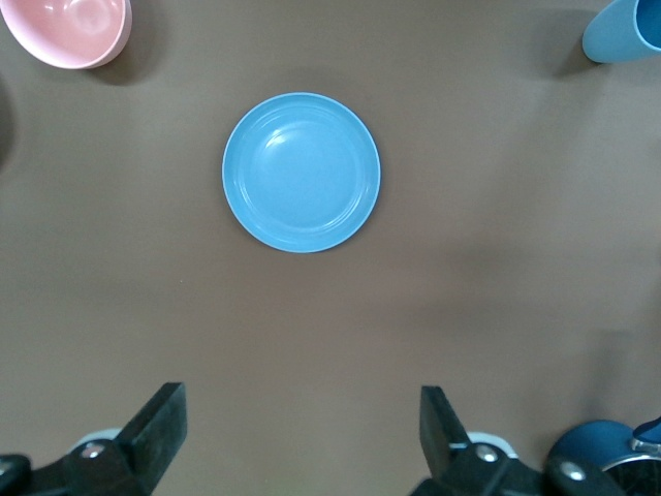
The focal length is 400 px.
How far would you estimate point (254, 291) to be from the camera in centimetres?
56.4

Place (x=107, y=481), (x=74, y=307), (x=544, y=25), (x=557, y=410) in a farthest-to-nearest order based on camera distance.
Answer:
(x=557, y=410) → (x=74, y=307) → (x=544, y=25) → (x=107, y=481)

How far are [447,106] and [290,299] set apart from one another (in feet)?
1.08

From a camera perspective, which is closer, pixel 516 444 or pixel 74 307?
pixel 74 307

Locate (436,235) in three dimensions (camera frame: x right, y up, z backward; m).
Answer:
(0.140, 0.020, -0.544)

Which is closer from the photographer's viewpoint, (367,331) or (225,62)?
(225,62)

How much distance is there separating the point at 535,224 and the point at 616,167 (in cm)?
12.5

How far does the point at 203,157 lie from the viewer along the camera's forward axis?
523 millimetres

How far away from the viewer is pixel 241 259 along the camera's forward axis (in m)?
0.55

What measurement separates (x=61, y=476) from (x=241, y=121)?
0.45 metres

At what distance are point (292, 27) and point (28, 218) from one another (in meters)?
0.44

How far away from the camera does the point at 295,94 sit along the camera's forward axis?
48.6 centimetres

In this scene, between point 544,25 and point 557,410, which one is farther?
point 557,410

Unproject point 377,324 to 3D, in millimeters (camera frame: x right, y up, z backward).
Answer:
(64, -108, -575)

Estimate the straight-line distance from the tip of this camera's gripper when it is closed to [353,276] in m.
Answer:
0.40

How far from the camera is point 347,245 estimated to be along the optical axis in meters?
0.55

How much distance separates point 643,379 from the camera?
1.952ft

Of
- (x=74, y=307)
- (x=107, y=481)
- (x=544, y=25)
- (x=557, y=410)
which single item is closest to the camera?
(x=107, y=481)

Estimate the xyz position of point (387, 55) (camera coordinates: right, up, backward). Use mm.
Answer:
(68, 241, -493)

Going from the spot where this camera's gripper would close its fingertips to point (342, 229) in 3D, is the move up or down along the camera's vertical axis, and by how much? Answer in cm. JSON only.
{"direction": "up", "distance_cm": 8.6}

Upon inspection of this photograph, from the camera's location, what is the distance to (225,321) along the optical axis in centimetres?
57.5

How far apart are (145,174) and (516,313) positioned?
0.55 meters

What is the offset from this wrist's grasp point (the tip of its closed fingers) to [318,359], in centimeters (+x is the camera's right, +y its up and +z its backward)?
(-1.0, -10.1, -42.4)

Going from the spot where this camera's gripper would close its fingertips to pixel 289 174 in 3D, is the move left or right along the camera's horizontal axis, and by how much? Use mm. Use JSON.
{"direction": "left", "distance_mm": 46}

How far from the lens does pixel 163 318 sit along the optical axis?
0.57 meters

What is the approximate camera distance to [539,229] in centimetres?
54.2

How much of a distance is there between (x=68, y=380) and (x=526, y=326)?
26.95 inches
